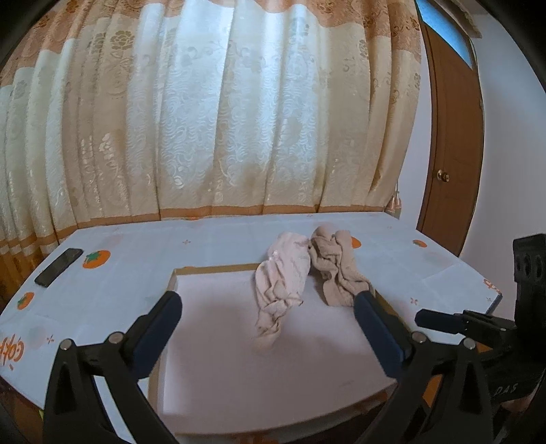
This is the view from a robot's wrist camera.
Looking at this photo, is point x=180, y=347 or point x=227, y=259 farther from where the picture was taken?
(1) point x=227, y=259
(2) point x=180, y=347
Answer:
1
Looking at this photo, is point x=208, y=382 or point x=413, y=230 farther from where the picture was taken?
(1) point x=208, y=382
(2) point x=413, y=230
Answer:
2
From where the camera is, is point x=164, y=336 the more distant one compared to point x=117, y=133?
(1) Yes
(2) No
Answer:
2
